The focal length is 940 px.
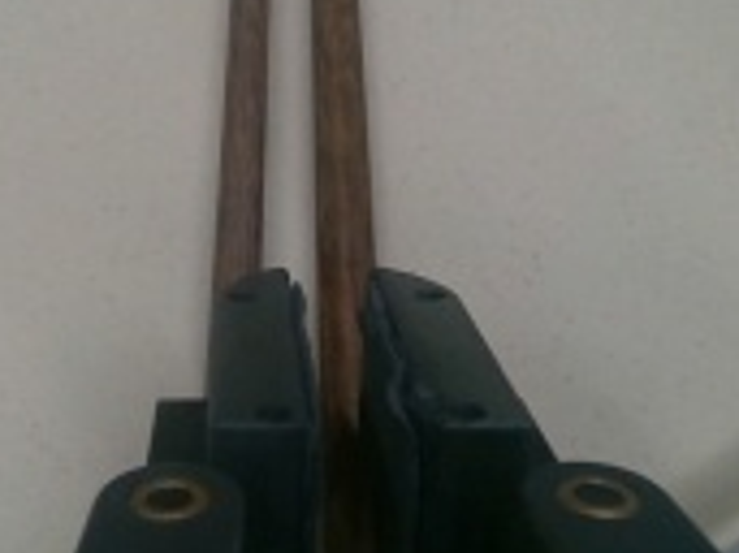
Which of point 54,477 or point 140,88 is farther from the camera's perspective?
point 140,88

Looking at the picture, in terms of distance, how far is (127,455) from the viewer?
4.83 inches

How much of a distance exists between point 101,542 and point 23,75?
10.4 centimetres

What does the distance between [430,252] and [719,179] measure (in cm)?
4.5

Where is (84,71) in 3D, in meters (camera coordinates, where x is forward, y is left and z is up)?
(0.147, 0.046, 0.033)

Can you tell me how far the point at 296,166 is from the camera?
0.143 m

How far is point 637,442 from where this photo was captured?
0.128m

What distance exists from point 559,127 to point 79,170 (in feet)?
0.241

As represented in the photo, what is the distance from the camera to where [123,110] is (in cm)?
14.4

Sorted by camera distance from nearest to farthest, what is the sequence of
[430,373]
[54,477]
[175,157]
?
1. [430,373]
2. [54,477]
3. [175,157]

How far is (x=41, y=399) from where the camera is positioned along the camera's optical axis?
0.124 metres

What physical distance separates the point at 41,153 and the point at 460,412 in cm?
9.0

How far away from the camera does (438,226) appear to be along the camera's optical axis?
5.48 inches

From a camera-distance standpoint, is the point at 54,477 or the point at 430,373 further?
the point at 54,477

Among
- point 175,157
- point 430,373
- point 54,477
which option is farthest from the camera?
point 175,157

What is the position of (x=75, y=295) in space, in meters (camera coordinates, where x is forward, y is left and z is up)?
(0.131, 0.042, -0.003)

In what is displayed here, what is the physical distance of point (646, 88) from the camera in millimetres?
153

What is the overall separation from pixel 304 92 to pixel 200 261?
3.3cm

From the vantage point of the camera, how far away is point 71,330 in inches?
5.06

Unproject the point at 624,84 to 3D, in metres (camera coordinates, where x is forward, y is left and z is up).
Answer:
(0.153, -0.039, 0.030)

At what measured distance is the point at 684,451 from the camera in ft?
0.420

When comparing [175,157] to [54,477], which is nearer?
[54,477]
